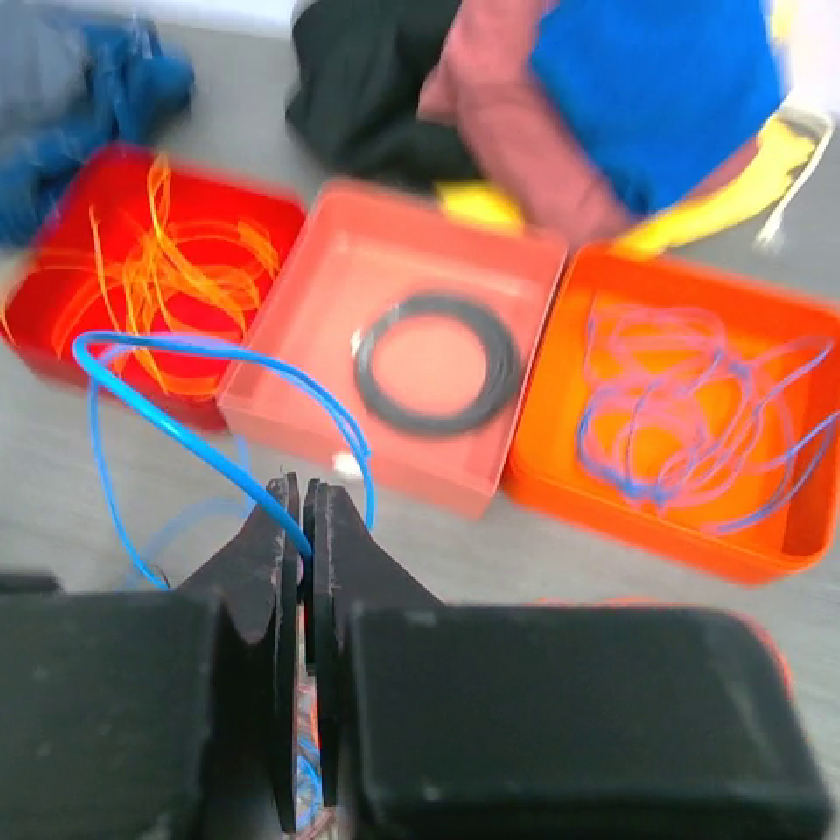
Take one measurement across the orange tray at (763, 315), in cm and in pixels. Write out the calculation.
Physical size: about 19.2 cm
Opposite edges: (656, 551), (731, 275)
Size in pixels = sqrt((731 - 656)^2 + (551 - 275)^2) = 286 px
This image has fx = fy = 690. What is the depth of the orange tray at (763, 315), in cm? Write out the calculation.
Depth = focal length * physical size / size in pixels = 690 * 19.2 / 286 = 46.3 cm
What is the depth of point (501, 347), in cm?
50.1
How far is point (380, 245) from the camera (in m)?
0.550
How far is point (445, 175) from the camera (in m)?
0.535
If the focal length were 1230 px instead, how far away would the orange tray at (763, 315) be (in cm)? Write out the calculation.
Depth = focal length * physical size / size in pixels = 1230 * 19.2 / 286 = 82.6 cm
